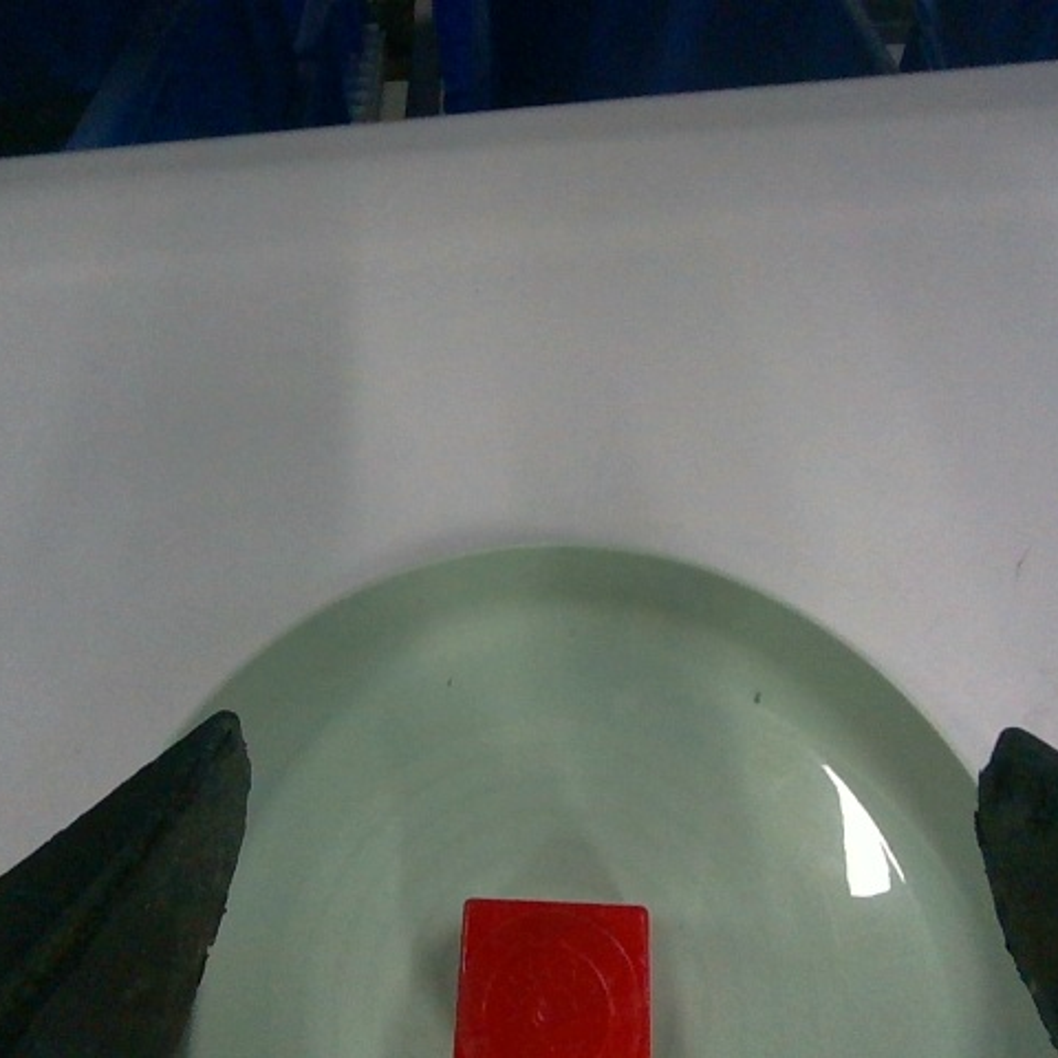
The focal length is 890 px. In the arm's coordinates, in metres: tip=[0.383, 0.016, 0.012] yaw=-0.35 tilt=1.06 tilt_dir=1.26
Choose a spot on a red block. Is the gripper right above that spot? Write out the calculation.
Red block: at (554, 975)
Where the gripper would land: (604, 887)
Error right in the picture ≈ -0.008 m
Error up in the picture ≈ -0.018 m
Picture right, in the arm's axes = (cos(yaw), sin(yaw)) = (cos(-0.35), sin(-0.35)) = (0.939, -0.343)
Picture up, in the arm's axes = (-sin(yaw), cos(yaw)) = (0.343, 0.939)
Move = error right · picture right + error up · picture up = -0.008 · (0.939, -0.343) + (-0.018) · (0.343, 0.939) = (-0.014, -0.014) m
New position = tip + move = (0.383, 0.016) + (-0.014, -0.014) = (0.369, 0.002) m
Distance to move = √((-0.014)² + (-0.014)²) = 0.01980 m
Lined up (within 0.02 m)? 0.01980 < 0.02, so yes
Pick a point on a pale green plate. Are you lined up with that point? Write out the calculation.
Pale green plate: at (541, 640)
Where the gripper would land: (604, 887)
Error right in the picture ≈ -0.013 m
Error up in the picture ≈ 0.054 m
Picture right, in the arm's axes = (cos(yaw), sin(yaw)) = (cos(-0.35), sin(-0.35)) = (0.939, -0.343)
Picture up, in the arm's axes = (-sin(yaw), cos(yaw)) = (0.343, 0.939)
Move = error right · picture right + error up · picture up = -0.013 · (0.939, -0.343) + 0.054 · (0.343, 0.939) = (0.006, 0.055) m
New position = tip + move = (0.383, 0.016) + (0.006, 0.055) = (0.389, 0.071) m
Distance to move = √(0.006² + 0.055²) = 0.055 m
Lined up (within 0.02 m)? 0.055 ≥ 0.02, so no
